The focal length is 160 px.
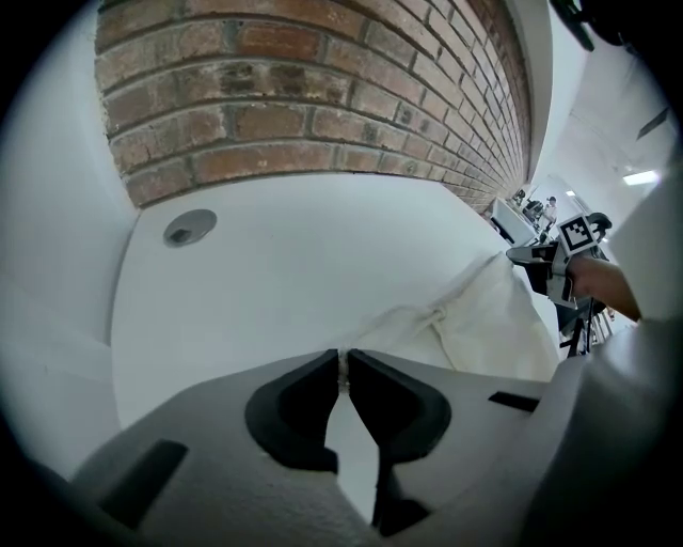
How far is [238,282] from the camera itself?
126mm

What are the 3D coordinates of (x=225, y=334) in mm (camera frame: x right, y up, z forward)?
(-84, -48, 100)

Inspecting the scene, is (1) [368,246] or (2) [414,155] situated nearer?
(1) [368,246]

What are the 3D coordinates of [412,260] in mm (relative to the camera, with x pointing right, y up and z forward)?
(93, 13, 194)

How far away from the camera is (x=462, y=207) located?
0.408 m

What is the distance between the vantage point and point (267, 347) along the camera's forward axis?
0.341ft

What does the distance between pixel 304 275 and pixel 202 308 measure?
0.092 meters

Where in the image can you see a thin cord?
[343, 372]

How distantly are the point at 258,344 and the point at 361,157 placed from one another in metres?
0.363

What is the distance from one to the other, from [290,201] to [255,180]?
88 millimetres

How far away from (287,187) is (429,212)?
279 mm

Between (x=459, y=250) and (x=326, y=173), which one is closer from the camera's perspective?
(x=459, y=250)

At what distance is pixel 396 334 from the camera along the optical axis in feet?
0.445

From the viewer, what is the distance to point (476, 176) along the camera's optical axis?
63.5cm

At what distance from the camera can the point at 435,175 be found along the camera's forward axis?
0.469m

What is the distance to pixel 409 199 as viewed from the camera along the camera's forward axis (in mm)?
311

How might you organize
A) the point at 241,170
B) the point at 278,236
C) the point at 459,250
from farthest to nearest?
the point at 459,250 → the point at 241,170 → the point at 278,236

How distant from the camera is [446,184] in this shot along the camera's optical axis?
0.549m
